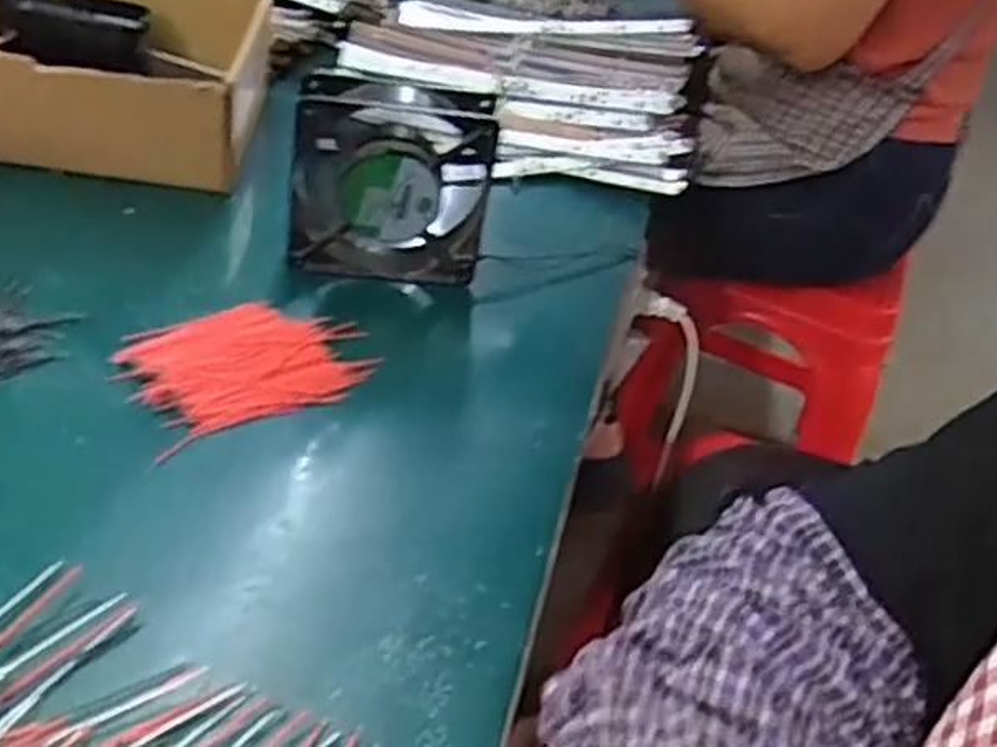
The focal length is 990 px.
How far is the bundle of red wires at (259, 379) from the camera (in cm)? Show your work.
Endpoints: (138, 398), (355, 327)
Physical span ≈ 12.5 cm
Apparent span = √((355 − 138)² + (398 − 327)²) = 228 px
Depth = focal length × physical span ÷ apparent span = 990 × 12.5 ÷ 228 = 54.3 cm
